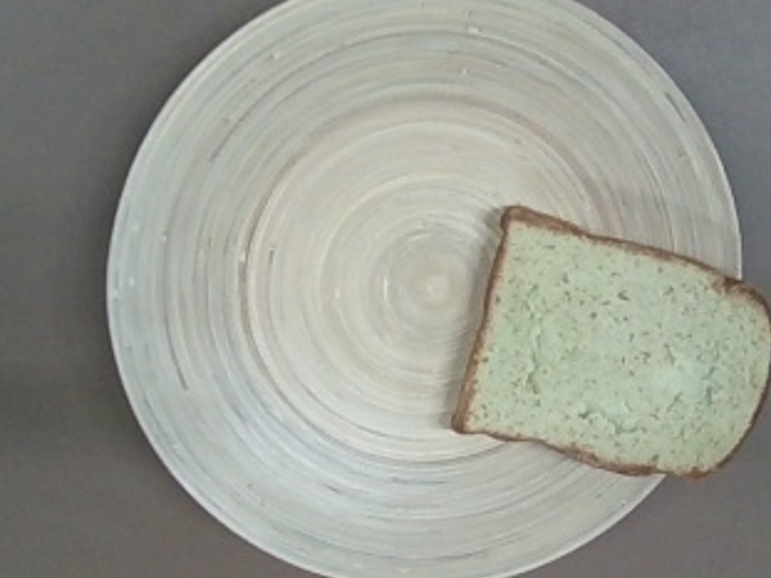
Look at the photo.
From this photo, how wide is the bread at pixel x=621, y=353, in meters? Around 0.140 meters.
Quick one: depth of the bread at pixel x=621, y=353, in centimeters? Around 47.0 centimeters.
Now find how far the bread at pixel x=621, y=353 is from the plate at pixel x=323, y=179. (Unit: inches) Around 6.6 inches.
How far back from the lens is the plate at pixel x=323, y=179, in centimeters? Around 46.5 centimeters.
